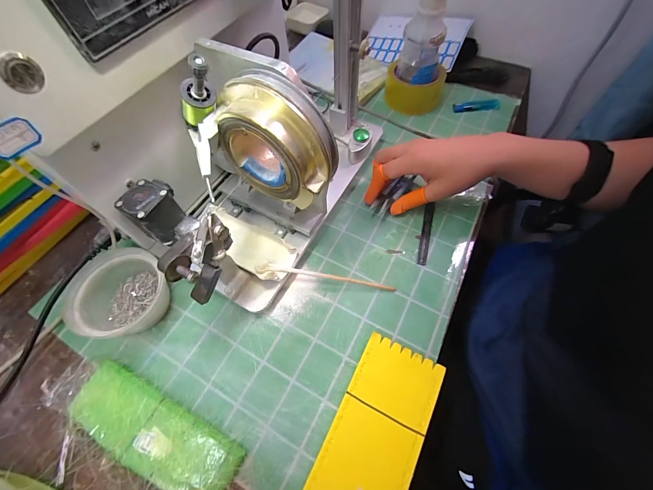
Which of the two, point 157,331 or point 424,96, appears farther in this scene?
point 424,96

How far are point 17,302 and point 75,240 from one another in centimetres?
9.6

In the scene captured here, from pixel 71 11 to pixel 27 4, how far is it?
2.1cm

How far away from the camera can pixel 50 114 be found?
198 mm

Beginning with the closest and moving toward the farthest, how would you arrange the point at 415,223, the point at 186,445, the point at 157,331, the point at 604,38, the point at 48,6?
1. the point at 48,6
2. the point at 186,445
3. the point at 157,331
4. the point at 415,223
5. the point at 604,38

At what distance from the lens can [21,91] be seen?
0.18 meters

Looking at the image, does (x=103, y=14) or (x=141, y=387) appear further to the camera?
(x=141, y=387)

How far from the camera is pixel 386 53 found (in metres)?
0.59

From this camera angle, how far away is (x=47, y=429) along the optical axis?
0.29 m

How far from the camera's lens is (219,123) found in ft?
0.79

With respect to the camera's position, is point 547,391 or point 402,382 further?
point 547,391

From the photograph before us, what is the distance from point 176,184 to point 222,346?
0.22 metres

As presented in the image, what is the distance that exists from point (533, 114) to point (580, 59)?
0.341 feet

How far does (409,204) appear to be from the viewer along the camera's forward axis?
14.95 inches

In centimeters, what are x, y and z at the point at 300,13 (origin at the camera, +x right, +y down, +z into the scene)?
(-5.9, -52.0, 64.0)

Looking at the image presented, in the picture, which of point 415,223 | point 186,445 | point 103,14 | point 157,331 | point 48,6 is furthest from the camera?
point 415,223

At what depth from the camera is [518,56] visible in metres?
0.55

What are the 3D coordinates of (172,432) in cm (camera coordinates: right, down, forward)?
(-14.8, 18.0, 27.3)

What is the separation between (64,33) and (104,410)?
320 millimetres

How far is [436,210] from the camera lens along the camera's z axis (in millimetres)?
405

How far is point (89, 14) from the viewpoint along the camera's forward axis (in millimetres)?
188

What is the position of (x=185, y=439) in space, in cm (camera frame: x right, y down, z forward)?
(-13.3, 18.4, 27.0)

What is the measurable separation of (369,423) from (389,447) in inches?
1.00
